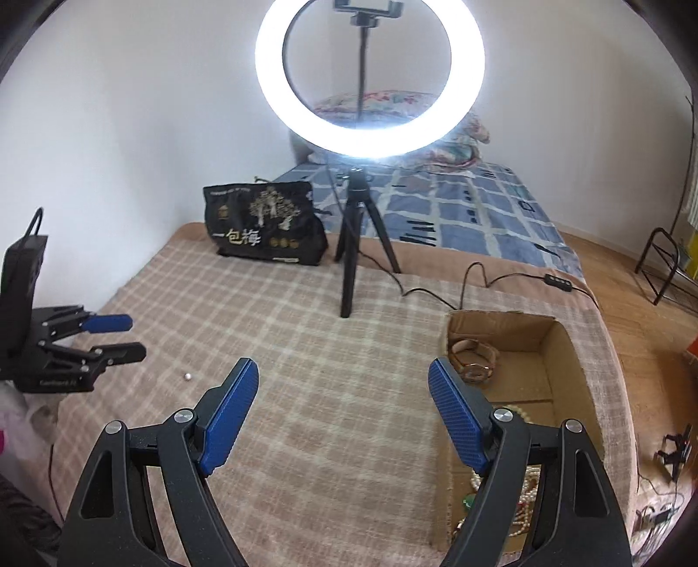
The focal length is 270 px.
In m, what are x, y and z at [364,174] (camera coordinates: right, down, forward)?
(0.027, -0.147, 0.321)

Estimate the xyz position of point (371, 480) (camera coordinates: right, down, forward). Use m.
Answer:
(0.027, 0.182, 0.208)

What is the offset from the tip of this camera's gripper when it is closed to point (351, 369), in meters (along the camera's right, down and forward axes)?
(0.009, 0.058, 0.181)

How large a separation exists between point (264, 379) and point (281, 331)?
77 mm

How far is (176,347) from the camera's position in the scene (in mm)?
332

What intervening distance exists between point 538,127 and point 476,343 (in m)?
1.434

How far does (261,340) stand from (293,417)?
12.1cm

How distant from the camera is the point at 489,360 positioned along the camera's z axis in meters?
0.287

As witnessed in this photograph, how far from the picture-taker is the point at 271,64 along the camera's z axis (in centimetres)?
22.6

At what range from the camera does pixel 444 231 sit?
0.582 m

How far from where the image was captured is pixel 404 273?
0.447 meters

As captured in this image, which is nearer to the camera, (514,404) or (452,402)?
(452,402)

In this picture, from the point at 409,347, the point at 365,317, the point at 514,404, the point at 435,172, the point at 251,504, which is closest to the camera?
the point at 251,504

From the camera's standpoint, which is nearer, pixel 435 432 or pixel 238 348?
pixel 435 432

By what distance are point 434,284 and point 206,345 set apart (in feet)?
1.177

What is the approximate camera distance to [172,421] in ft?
0.216

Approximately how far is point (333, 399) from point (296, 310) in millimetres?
153

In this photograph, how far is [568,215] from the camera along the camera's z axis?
3.812ft

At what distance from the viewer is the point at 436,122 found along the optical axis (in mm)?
228

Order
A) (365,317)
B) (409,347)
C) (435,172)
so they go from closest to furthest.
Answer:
(409,347)
(365,317)
(435,172)

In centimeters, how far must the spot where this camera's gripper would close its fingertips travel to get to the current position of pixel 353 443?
16.3

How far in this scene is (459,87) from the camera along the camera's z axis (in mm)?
191

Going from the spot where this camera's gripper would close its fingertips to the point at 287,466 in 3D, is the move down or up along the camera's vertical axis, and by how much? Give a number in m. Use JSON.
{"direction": "down", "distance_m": 0.138}

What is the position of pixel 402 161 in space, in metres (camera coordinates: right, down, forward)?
(0.231, -0.500, 0.947)

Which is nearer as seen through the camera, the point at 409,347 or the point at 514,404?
the point at 514,404

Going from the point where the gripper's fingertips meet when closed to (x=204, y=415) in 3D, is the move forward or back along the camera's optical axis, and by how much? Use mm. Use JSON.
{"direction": "back", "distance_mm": 57}

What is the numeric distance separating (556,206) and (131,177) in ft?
6.252
